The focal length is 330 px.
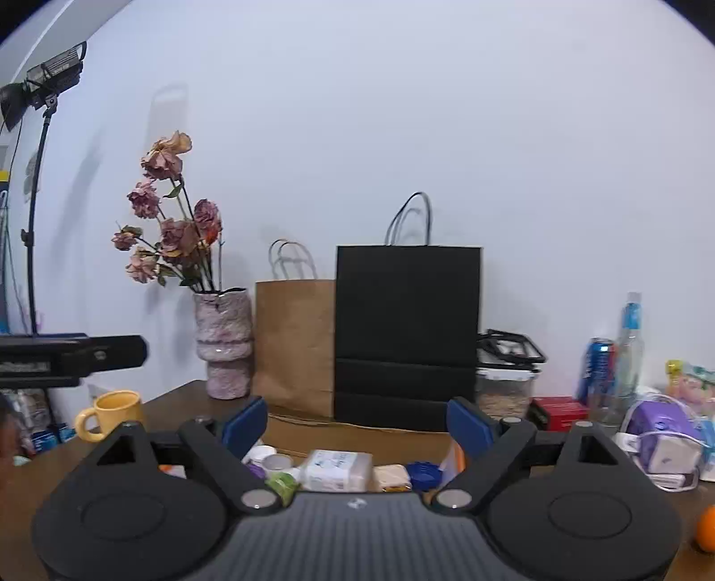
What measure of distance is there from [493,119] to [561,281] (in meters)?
0.357

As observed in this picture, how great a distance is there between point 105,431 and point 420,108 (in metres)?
0.866

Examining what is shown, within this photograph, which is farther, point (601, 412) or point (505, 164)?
point (505, 164)

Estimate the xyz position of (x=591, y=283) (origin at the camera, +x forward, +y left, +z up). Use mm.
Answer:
(547, -468, 78)

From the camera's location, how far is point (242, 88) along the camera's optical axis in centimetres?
68.2

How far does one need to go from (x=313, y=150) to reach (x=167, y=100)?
615 millimetres

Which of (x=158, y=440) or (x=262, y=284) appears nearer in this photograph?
(x=158, y=440)

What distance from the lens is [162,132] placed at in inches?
30.51

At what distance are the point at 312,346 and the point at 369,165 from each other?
1.273 feet

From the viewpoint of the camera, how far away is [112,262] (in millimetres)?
909

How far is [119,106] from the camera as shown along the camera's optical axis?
82.4 cm

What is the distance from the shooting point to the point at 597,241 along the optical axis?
529 mm

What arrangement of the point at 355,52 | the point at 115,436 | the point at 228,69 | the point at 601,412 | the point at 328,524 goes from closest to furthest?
1. the point at 328,524
2. the point at 115,436
3. the point at 601,412
4. the point at 355,52
5. the point at 228,69

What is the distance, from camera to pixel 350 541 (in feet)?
0.149

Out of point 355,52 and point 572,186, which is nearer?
point 572,186

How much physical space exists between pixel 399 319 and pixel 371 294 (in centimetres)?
6.4

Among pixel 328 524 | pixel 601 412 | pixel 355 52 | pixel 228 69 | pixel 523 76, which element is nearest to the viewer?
pixel 328 524

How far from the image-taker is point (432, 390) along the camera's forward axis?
55.7 cm

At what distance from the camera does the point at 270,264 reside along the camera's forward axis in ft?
2.397

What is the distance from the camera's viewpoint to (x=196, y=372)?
857 mm

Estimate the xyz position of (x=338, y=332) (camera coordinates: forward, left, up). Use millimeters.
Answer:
(597, 37, -19)

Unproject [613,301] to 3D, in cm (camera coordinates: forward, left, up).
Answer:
(53.6, -52.5, 4.2)

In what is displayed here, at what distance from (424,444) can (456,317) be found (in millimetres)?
212
